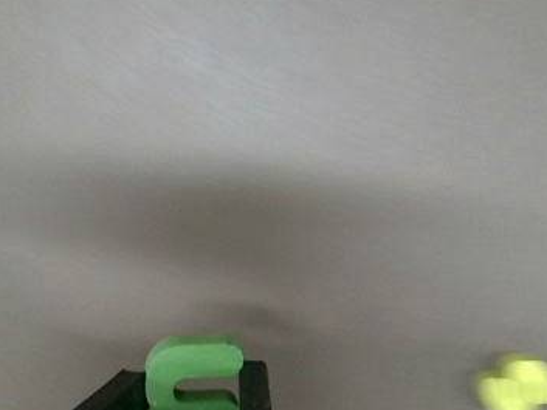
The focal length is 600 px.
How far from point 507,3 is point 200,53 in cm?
11.5

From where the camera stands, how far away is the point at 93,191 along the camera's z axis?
224mm

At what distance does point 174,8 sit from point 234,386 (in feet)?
0.44

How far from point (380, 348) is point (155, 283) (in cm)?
9.0

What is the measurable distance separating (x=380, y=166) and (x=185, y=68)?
0.269ft

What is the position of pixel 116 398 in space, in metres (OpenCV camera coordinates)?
(-0.037, 0.045, 0.140)

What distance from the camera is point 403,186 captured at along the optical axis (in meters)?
0.23

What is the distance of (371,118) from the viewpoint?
0.23m

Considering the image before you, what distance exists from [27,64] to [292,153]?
0.10 metres

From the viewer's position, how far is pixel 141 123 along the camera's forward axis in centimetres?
22.2

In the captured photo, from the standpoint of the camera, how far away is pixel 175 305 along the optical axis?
23.1cm

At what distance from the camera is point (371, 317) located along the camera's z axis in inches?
9.31

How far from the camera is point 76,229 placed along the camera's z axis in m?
0.23

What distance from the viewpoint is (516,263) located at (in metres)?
0.24

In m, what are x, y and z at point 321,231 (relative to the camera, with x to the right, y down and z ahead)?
(0.018, 0.010, 0.231)

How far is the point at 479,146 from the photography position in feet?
0.76

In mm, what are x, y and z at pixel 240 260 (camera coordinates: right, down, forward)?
(-13, 21, 230)

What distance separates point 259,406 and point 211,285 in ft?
0.32
